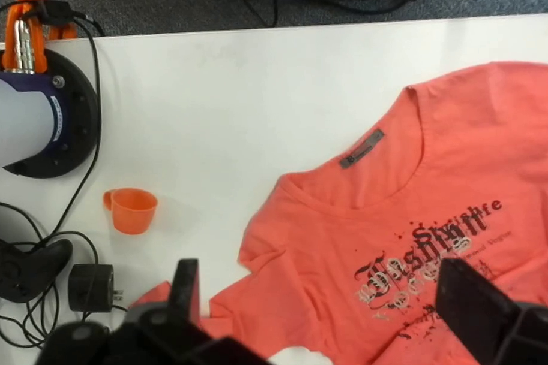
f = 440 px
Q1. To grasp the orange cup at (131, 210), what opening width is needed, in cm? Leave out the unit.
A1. 5.2

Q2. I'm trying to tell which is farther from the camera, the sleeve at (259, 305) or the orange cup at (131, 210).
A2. sleeve

